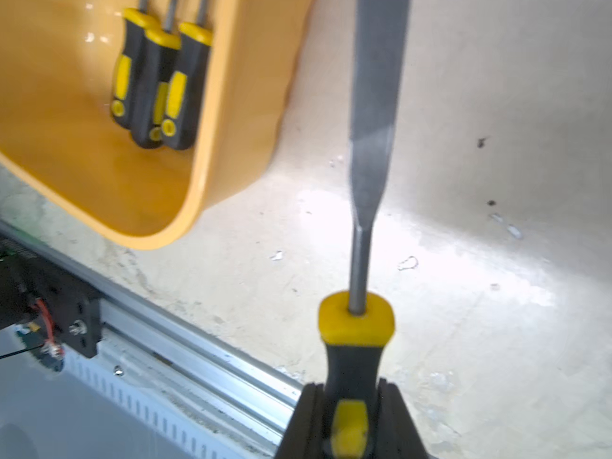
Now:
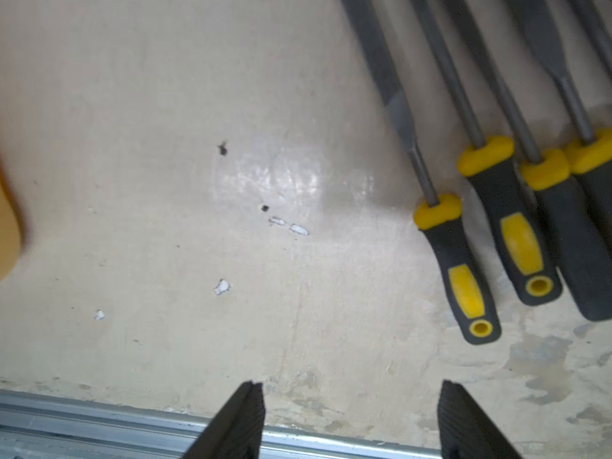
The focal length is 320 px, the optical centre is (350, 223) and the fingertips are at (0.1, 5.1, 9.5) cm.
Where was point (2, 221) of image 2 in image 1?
[263, 150]
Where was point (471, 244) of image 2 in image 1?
out of view
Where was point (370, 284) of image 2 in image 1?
[561, 304]
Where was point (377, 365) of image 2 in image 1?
[525, 394]
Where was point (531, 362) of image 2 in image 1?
out of view
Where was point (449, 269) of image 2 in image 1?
out of view
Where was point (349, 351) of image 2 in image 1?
[502, 368]
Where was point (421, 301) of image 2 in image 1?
[608, 339]
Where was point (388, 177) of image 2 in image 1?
out of view
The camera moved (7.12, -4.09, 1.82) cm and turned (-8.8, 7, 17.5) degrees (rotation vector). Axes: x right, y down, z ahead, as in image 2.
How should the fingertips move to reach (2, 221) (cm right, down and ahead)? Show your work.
Same point in image 1: (263, 150)
Lens distortion: small
Without the rotation = (263, 150) rotated by (8.8, -7, -17.5) degrees = (187, 131)
Parallax in x = 187 - 2 = 185 px
Pixels from centre = 187 - 350 = -163 px
Depth = (focal length * move right - pixels from centre * move ahead) / parallax = (320 * 7.12 - (-163) * 1.82) / 185 = (2278.4 - (-296.66)) / 185 = 2575.06 / 185 = 13.9 cm
Right of the camera = (x - centre x) * depth / focal length = (2 - 350) * 13.9 / 320 = -15.1 cm
Down from the camera = (y - centre y) * depth / focal length = (221 - 223) * 13.9 / 320 = -0.1 cm
From the fingertips = (right, down, depth) - fingertips = (-15.1, -0.1, 13.9) - (0.1, 5.1, 9.5) = (-15.2, -5.2, 4.4) cm
Is that point where the fingertips would close? no
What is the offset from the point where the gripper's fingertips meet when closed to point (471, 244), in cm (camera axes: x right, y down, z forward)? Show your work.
Same point in image 1: out of view, so can't triangulate
Depth: about 12.4 cm
Right of the camera = (x - centre x) * depth / focal length = (471 - 350) * 12.4 / 320 = 4.7 cm
Down from the camera = (y - centre y) * depth / focal length = (244 - 223) * 12.4 / 320 = 0.8 cm
From the fingertips = (right, down, depth) - fingertips = (4.7, 0.8, 12.4) - (0.1, 5.1, 9.5) = (4.6, -4.3, 2.9) cm
Is that point where the fingertips would close? no
